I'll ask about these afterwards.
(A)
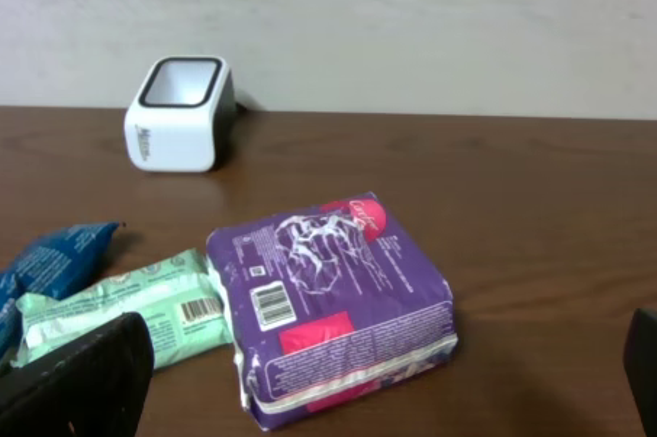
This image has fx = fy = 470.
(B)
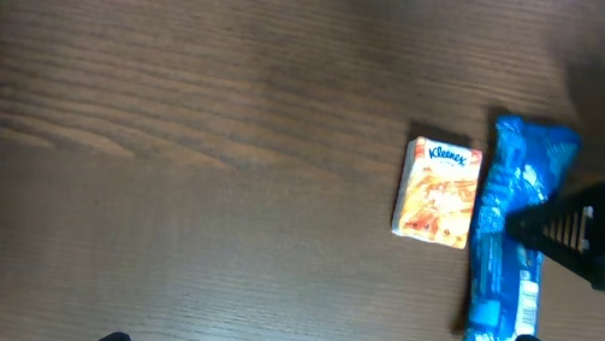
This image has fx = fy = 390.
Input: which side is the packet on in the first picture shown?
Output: left
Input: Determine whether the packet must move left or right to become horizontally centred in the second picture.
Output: left
